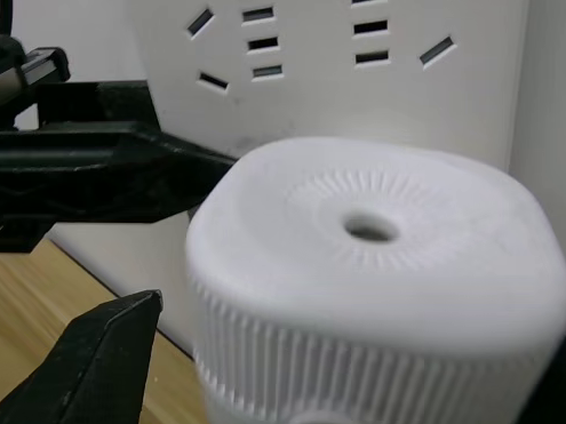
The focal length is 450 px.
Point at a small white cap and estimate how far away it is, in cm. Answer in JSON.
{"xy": [358, 352], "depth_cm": 6.3}
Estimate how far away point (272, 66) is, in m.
0.109
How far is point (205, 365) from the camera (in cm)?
7.9
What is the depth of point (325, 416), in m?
0.065
